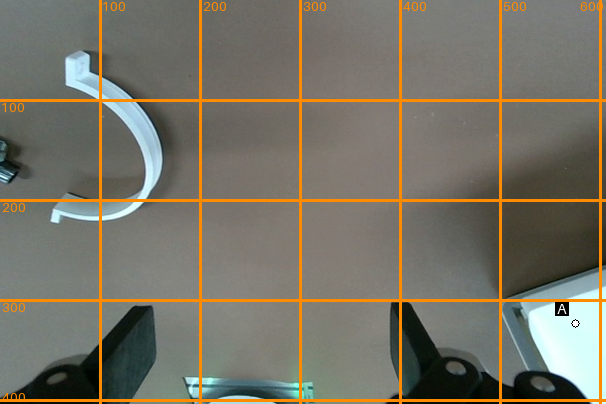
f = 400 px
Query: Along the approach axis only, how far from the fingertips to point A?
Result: 0.25 m
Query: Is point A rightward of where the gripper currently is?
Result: yep
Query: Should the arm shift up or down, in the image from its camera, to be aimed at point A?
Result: down
